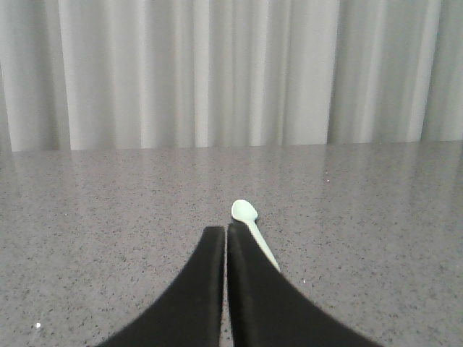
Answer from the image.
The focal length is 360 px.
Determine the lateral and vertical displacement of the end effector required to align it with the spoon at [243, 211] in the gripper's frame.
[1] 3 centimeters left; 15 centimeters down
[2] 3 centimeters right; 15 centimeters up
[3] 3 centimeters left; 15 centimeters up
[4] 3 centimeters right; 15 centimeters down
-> 4
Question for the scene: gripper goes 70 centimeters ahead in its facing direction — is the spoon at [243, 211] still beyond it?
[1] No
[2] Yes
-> 1
